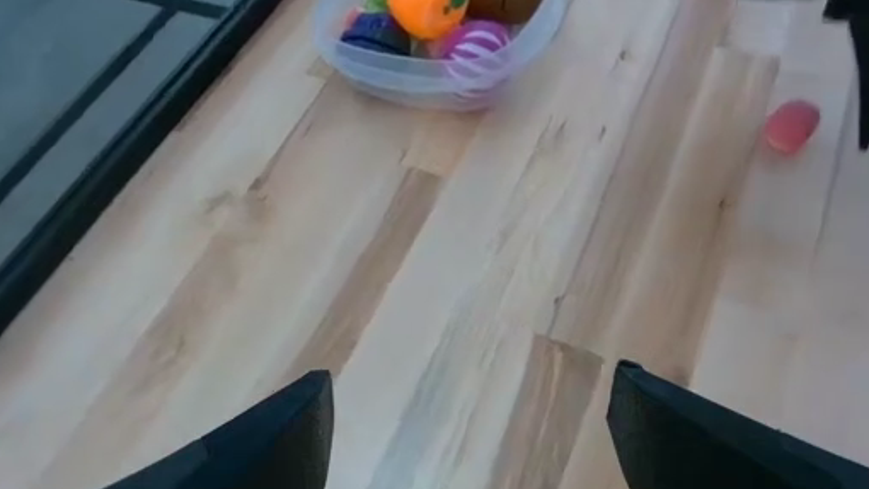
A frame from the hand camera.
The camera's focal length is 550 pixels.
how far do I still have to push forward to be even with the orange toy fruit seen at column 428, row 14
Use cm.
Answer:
approximately 30.3 cm
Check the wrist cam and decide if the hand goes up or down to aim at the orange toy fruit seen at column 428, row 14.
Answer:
up
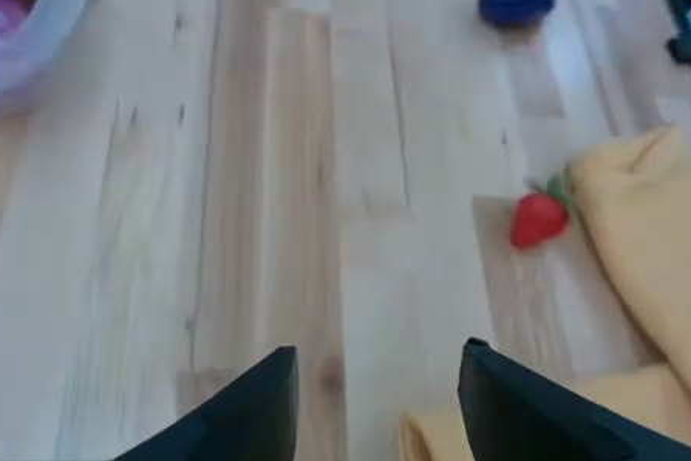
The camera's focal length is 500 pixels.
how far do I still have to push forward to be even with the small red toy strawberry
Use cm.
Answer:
approximately 19.3 cm
